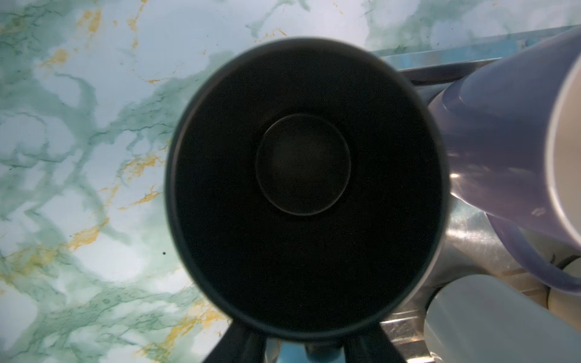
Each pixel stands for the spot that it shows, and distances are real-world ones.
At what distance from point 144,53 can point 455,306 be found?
0.278 metres

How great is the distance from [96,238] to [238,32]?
0.176 m

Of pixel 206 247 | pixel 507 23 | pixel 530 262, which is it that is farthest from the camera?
pixel 507 23

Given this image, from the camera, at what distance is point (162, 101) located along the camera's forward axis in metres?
0.143

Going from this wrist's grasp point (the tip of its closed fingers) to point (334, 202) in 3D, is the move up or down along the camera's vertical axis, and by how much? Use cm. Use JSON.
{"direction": "up", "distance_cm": 2.8}

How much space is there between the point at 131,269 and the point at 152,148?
0.090 meters

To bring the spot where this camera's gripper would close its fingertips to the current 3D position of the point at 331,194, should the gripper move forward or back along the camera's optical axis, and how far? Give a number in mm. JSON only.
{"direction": "forward", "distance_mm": 52}

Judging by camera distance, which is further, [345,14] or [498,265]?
[498,265]

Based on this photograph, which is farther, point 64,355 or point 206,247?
point 64,355

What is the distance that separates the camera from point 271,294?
0.074 meters

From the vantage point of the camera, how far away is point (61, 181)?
14.6 cm

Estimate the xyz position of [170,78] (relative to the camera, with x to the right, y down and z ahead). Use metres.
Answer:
(-0.093, -0.058, 0.141)

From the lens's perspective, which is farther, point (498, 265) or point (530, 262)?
point (498, 265)

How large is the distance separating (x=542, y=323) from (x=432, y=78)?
0.157 metres

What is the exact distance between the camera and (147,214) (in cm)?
15.2

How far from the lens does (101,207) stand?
149 millimetres

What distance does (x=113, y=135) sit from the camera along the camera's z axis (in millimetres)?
144

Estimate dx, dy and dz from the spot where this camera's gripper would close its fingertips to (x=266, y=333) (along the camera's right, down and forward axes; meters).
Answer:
(-0.010, -0.006, -0.035)

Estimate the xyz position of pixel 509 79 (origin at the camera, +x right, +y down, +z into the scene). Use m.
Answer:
(0.092, -0.037, 0.091)

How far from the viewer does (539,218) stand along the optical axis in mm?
81

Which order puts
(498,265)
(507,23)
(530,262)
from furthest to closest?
(498,265) → (507,23) → (530,262)

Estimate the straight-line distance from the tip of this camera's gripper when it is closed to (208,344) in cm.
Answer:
13.7

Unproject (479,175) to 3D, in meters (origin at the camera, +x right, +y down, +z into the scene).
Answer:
(0.088, 0.004, 0.102)

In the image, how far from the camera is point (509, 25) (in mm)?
149

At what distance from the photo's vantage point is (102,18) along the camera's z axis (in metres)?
0.134

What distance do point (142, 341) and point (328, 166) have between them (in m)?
0.200

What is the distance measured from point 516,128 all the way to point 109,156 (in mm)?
232
